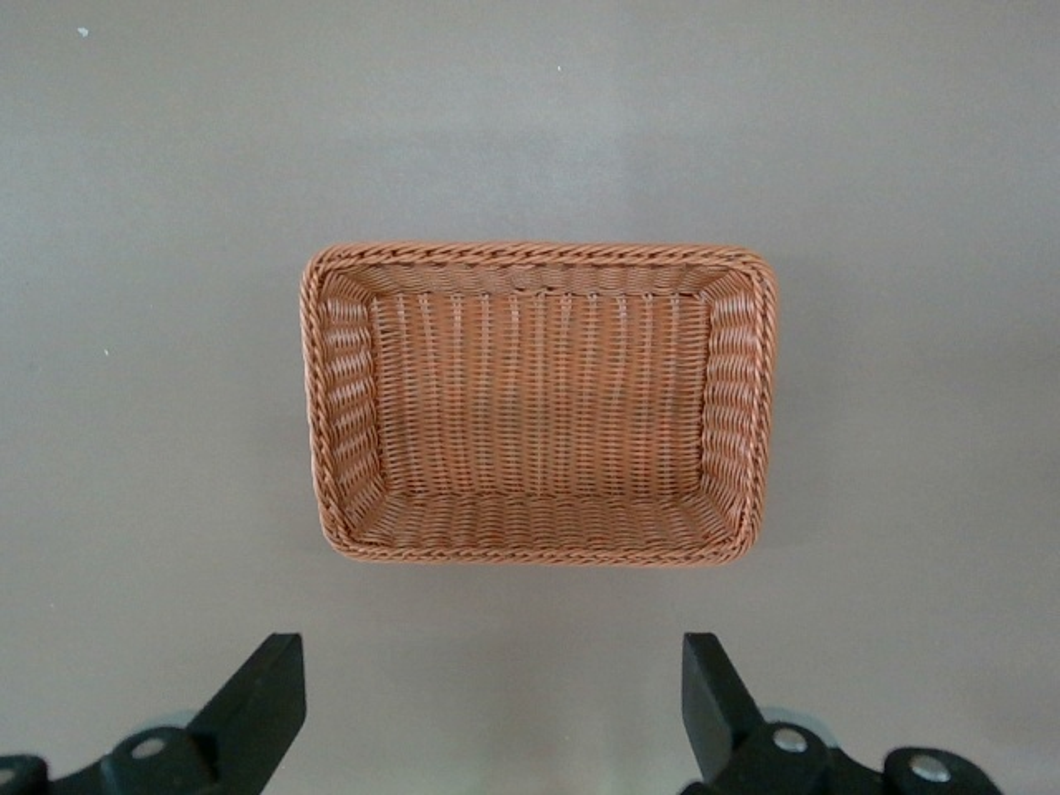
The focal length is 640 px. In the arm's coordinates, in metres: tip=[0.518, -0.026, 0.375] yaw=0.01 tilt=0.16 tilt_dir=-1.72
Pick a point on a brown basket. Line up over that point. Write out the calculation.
Brown basket: pixel (524, 401)
Where the gripper would land: (534, 369)
Offset right in the picture ~ -0.008 m
Offset up in the picture ~ -0.027 m
Picture right, in the arm's axes = (cos(yaw), sin(yaw)) = (cos(0.01), sin(0.01)) = (1.000, 0.010)
Picture up, in the arm's axes = (-sin(yaw), cos(yaw)) = (-0.010, 1.000)
Move = offset right * picture right + offset up * picture up = -0.008 * (1.000, 0.010) + (-0.027) * (-0.010, 1.000) = (-0.008, -0.027) m
Target = tip + move = (0.518, -0.026) + (-0.008, -0.027) = (0.510, -0.053) m
Length of the move = sqrt((-0.008)**2 + (-0.027)**2) = 0.028 m
Lined up before moving (within 0.02 m)? 0.028 >= 0.02, so no
